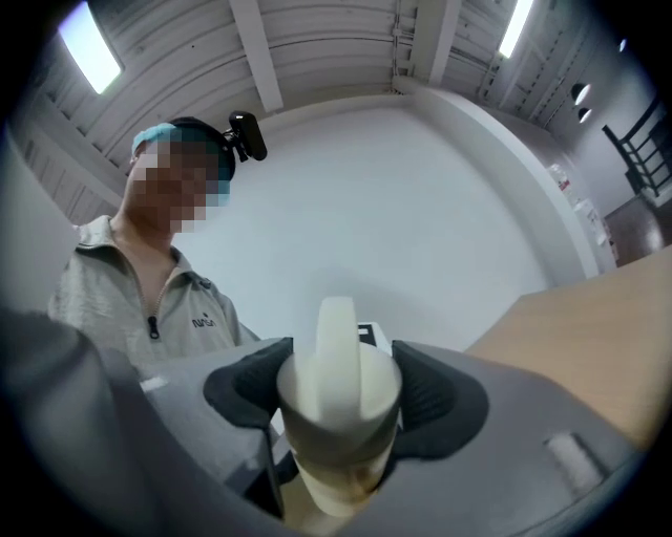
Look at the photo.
the surface at column 315, row 185 distance to camera: 78.7 cm
the surface at column 373, row 242 depth from viewpoint: 68.0 cm
measured depth of the surface at column 370, row 194: 76.0 cm
sensor-to-surface at column 284, row 191 distance: 78.1 cm
farthest of the surface at column 379, row 157 and the surface at column 478, row 231: the surface at column 379, row 157
distance camera to the surface at column 255, row 192: 79.1 cm
dist the surface at column 379, row 157 to the surface at column 370, row 194: 31.4 cm
